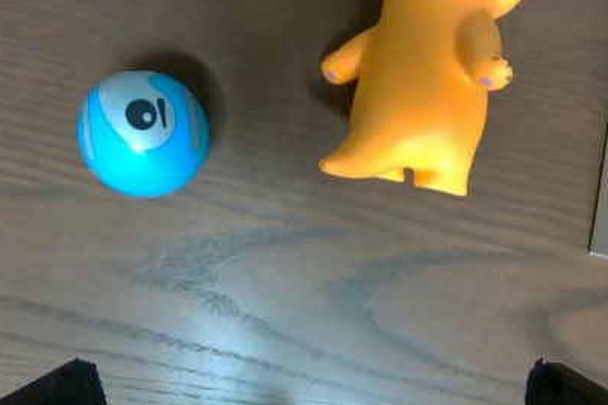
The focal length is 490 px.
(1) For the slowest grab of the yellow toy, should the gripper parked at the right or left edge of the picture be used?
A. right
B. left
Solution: B.
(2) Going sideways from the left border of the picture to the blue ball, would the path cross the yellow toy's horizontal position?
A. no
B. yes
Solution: A.
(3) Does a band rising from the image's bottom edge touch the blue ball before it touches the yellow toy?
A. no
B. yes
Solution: B.
